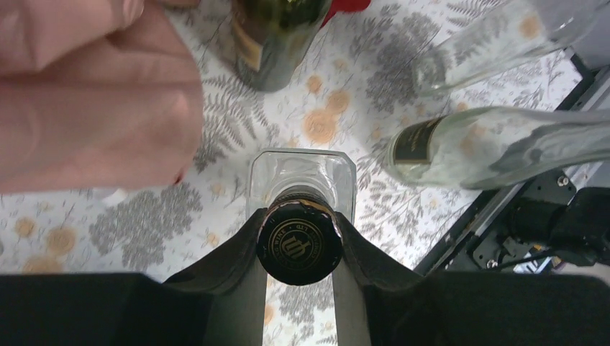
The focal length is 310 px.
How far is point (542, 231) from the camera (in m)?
0.40
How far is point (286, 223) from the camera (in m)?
0.10
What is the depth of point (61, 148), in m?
0.16
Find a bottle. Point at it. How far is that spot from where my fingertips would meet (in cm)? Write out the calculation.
Where the fingertips would meet: at (302, 215), depth ≈ 14.9 cm
Bottle: at (479, 149), depth ≈ 26.9 cm
Ahead = object depth - fingertip depth = 26.9 - 14.9 = 12.0 cm
Right of the fingertips ≈ 15.4 cm
Down from the fingertips ≈ -4.2 cm
Straight-line distance = √(ahead² + right² + down²) = √(12.0² + 15.4² + (-4.2)²) = 20.0 cm
